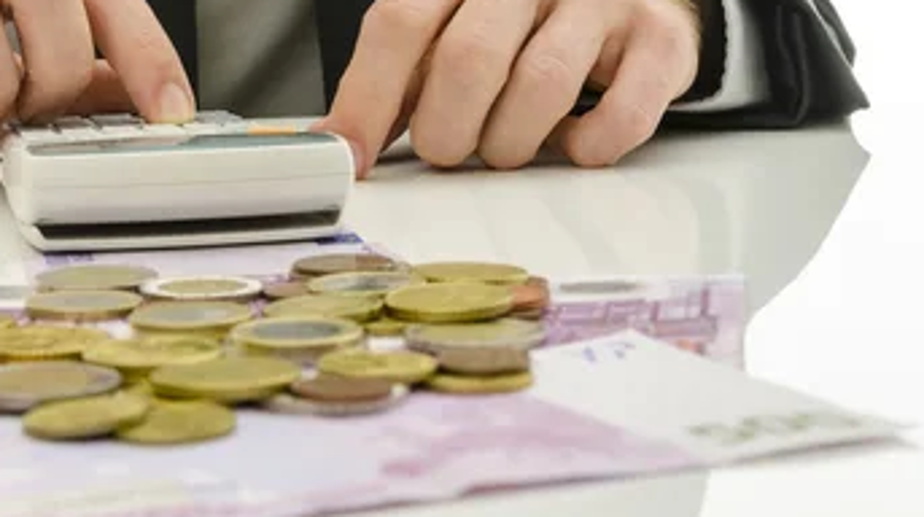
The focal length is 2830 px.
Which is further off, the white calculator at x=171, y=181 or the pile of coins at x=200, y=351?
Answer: the white calculator
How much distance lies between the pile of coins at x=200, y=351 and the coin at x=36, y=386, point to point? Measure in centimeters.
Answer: about 3.7 centimeters
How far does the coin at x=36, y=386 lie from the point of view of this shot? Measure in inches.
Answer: about 19.3 inches
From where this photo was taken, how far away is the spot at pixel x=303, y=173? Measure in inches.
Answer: about 25.2 inches
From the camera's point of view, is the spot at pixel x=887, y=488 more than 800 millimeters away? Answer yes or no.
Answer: no
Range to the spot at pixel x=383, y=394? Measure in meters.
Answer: about 0.488 meters
